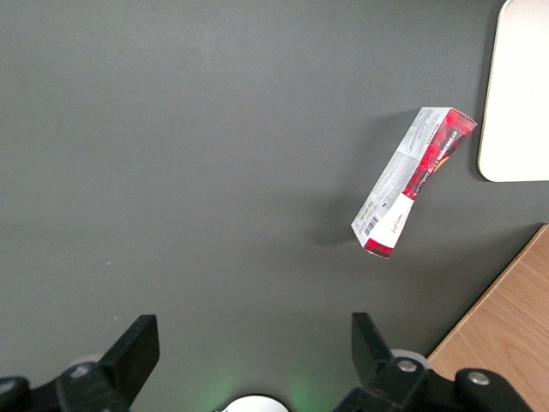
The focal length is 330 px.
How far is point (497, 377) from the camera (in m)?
0.095
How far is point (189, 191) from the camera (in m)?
0.544
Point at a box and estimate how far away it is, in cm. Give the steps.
Pixel: (413, 182)
Opposite edges: (362, 246), (453, 109)
Size in pixels = √((453 - 362)² + (246 - 109)²) = 164 px
Real size ≈ 21.0 cm
Distance = focal length × real size / size in pixels = 330 × 21.0 / 164 = 42.3 cm
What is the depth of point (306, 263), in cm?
57.6
